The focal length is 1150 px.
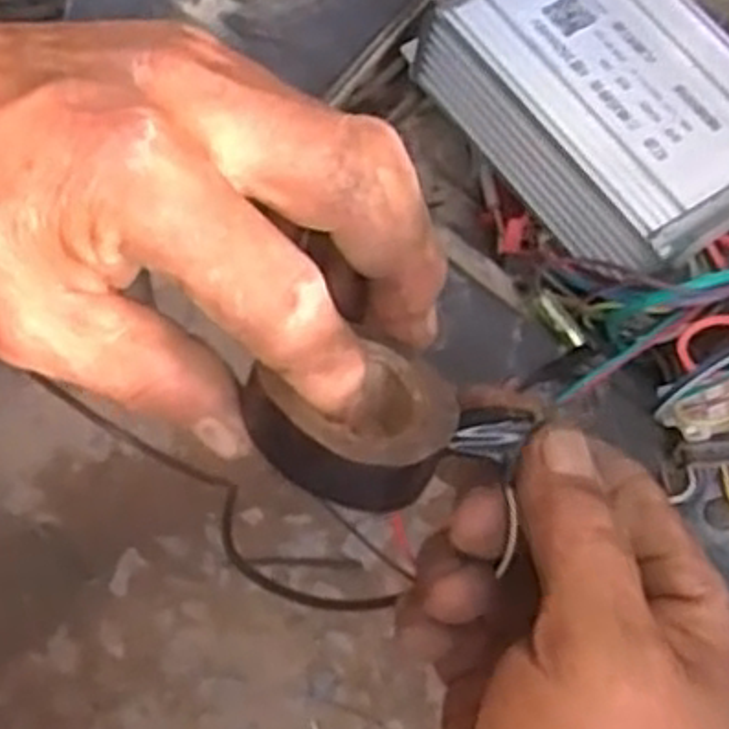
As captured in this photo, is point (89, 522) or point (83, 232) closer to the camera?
point (83, 232)

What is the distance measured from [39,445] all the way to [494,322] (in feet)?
1.279

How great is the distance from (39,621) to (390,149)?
46.3 centimetres

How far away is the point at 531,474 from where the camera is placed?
11.00 inches

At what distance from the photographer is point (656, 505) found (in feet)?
0.949

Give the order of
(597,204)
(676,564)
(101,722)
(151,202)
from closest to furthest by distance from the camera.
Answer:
(151,202) < (676,564) < (597,204) < (101,722)

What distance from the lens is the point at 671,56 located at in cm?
34.3

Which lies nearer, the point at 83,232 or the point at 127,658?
the point at 83,232

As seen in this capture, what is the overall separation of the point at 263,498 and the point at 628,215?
37.6cm

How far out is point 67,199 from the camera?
0.243 m

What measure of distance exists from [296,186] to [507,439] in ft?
0.272

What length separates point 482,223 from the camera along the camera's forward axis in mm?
398

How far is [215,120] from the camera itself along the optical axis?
0.834ft

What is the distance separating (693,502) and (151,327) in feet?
0.534

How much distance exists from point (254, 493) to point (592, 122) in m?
0.373

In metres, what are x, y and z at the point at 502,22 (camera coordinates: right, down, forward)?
(0.040, -0.100, 0.339)

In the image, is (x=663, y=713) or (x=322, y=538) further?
(x=322, y=538)

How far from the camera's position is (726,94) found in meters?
0.339

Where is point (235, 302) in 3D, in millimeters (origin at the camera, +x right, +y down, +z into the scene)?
(-28, -13, 247)

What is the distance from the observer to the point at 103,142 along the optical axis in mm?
239

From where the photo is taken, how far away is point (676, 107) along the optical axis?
33.5 centimetres

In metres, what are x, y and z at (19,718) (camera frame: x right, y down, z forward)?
(-0.193, 0.198, 0.631)

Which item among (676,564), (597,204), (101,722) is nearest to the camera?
(676,564)
